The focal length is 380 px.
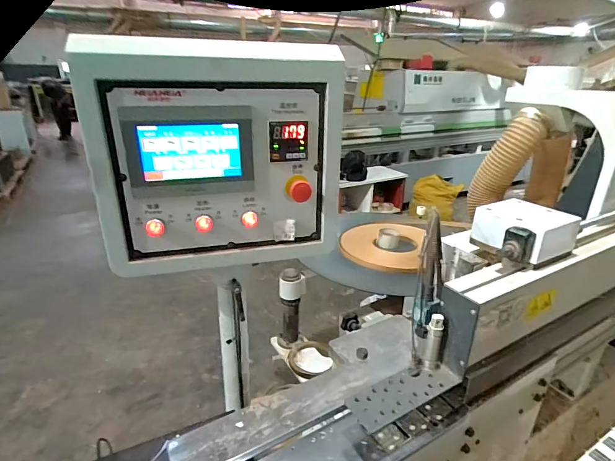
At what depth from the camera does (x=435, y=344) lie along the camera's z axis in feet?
2.45

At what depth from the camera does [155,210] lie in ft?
2.12

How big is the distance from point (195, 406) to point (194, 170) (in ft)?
5.50

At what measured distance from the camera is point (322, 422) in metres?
0.73

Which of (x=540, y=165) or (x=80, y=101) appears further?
(x=540, y=165)

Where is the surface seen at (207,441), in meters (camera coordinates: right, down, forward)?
(-0.177, 0.372, 0.671)

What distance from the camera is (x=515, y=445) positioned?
1.04 meters

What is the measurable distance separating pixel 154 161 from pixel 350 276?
95.7 centimetres

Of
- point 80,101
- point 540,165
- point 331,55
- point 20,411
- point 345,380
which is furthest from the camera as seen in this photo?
point 20,411

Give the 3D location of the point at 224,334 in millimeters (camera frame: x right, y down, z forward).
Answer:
(-183, 228, 837)

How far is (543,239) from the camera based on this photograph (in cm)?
77.1

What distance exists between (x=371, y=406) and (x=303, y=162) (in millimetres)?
461

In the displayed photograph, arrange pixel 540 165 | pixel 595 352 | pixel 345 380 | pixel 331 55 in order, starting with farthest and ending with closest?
pixel 540 165, pixel 595 352, pixel 345 380, pixel 331 55

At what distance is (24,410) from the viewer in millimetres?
1756

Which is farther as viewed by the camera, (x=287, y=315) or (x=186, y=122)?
(x=287, y=315)

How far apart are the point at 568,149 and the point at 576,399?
2.673 feet

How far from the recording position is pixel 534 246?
0.78 meters

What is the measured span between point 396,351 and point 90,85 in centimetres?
78.9

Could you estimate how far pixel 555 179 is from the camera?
132.1 centimetres

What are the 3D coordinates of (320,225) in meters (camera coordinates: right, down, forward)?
(0.026, -0.009, 0.745)

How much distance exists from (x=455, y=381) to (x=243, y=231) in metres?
0.51

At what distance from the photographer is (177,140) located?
2.014ft

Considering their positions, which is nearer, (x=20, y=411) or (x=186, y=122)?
(x=186, y=122)
